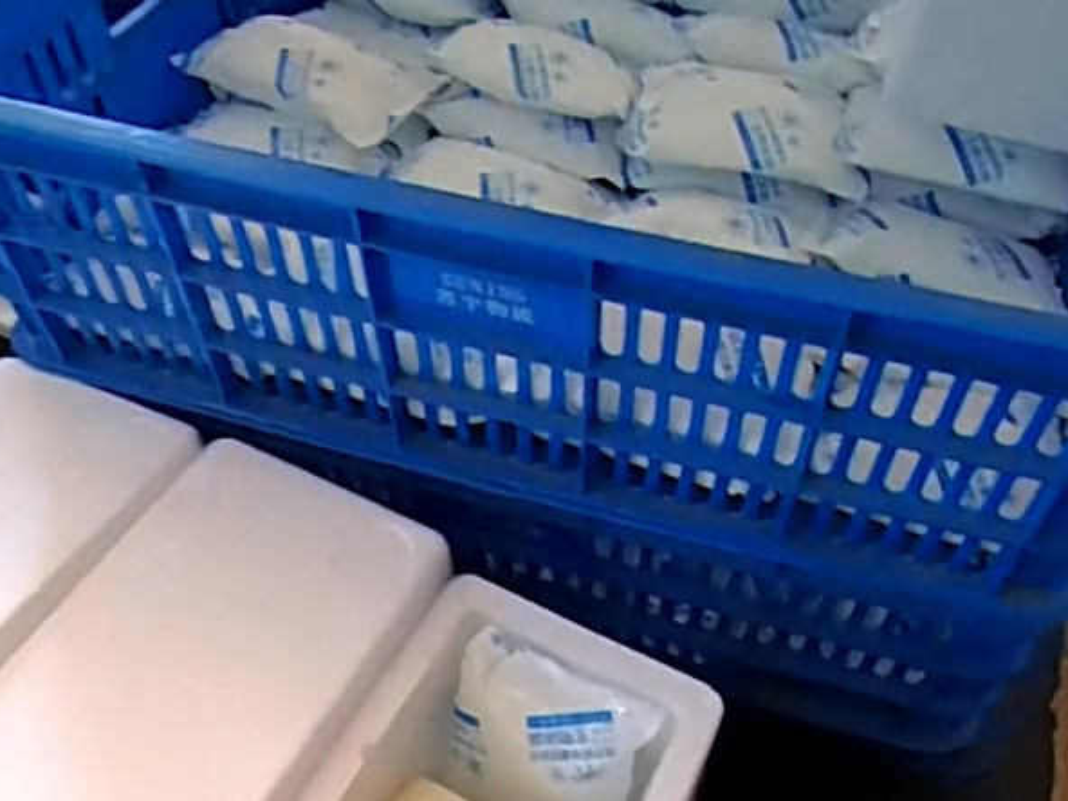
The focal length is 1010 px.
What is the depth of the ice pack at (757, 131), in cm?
61.7
